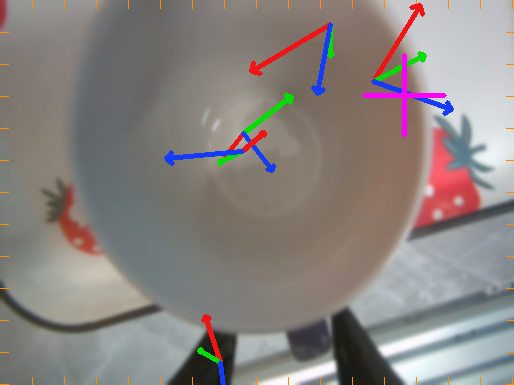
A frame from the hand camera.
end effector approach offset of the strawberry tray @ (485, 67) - 91 millimeters
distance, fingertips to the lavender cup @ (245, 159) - 79 millimeters
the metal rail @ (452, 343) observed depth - 172 millimeters
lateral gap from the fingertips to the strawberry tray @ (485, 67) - Right 128 millimeters
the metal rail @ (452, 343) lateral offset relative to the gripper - Right 134 millimeters
